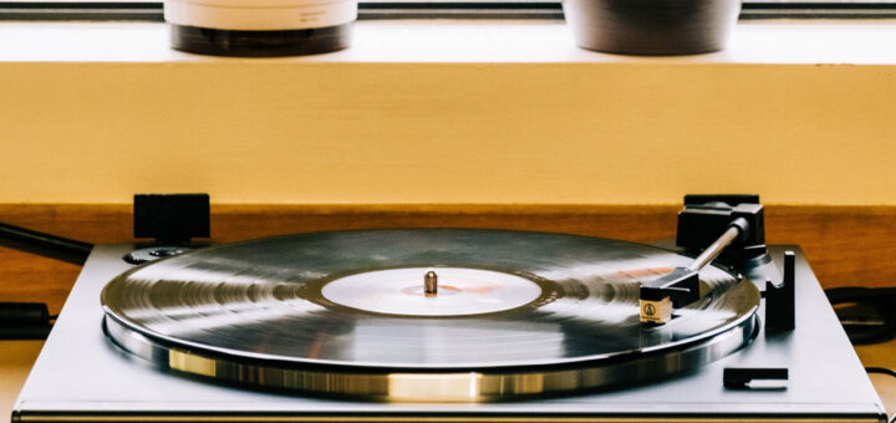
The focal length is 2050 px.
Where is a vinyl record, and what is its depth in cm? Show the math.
Position in the image: (416, 329)
Edges: (107, 314), (754, 319)
Size in pixels = √((754 - 107)² + (319 - 314)²) = 647 px
Physical size ≈ 28.8 cm
Depth = focal length · physical size / size in pixels = 2050 · 28.8 / 647 = 91.3 cm
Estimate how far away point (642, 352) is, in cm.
86.2
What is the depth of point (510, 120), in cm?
115.8
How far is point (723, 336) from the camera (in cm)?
89.6
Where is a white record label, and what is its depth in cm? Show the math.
Position in the image: (441, 302)
Edges: (321, 292), (540, 292)
Size in pixels = 540 - 321 = 219 px
Physical size ≈ 10.3 cm
Depth = focal length · physical size / size in pixels = 2050 · 10.3 / 219 = 96.4 cm
